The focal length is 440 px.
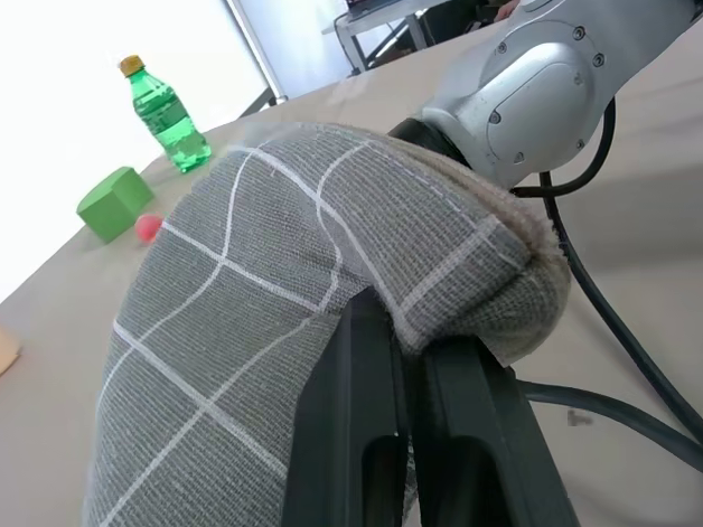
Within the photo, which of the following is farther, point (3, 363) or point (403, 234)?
point (3, 363)

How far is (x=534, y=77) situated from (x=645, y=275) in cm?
10.1

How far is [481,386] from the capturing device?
0.063m

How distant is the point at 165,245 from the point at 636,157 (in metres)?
0.257

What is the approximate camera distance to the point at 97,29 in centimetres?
91.4

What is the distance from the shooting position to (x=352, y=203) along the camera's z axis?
92 millimetres

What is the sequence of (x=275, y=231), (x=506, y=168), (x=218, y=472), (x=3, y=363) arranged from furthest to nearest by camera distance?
1. (x=3, y=363)
2. (x=506, y=168)
3. (x=275, y=231)
4. (x=218, y=472)

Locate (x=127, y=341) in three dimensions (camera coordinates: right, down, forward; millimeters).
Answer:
(-63, 22, 122)

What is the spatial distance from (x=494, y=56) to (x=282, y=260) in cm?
11.9

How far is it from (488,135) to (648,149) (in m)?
0.150

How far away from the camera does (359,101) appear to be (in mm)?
567

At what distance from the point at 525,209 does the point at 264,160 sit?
7.4 cm

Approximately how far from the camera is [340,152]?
0.100m

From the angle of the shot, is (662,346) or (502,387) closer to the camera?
(502,387)

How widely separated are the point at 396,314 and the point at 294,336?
0.036 meters

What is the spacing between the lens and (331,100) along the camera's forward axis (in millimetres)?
635

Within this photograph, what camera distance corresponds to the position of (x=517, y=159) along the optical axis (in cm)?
17.1

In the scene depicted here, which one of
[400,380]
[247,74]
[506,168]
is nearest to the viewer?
[400,380]

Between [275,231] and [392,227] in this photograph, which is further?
[275,231]

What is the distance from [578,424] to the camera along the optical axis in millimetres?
157

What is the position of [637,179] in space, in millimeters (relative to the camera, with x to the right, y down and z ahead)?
(156, -46, 237)

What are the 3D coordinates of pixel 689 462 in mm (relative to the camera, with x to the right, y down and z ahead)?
(106, 63, 135)

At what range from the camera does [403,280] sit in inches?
2.95
